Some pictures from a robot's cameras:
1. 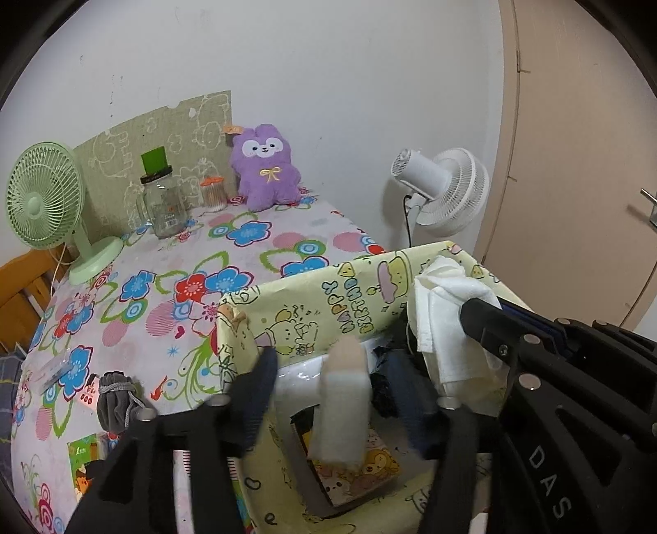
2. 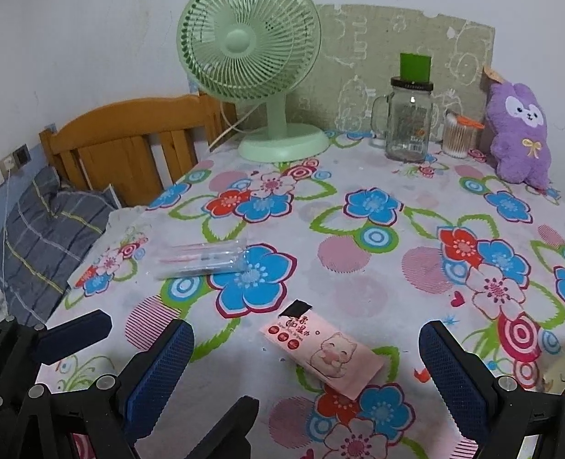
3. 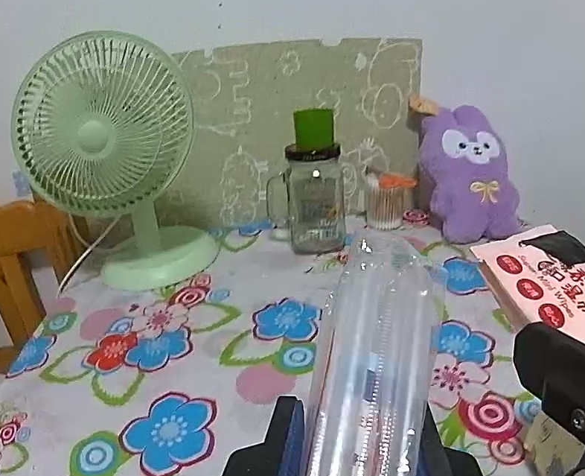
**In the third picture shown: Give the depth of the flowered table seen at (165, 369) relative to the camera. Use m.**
0.419 meters

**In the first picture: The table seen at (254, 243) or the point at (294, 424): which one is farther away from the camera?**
the table seen at (254, 243)

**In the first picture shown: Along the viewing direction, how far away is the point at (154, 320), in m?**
0.270 meters

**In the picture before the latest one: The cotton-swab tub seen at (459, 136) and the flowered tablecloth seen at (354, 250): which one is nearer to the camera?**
the flowered tablecloth

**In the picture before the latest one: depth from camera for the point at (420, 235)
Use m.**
0.287 meters

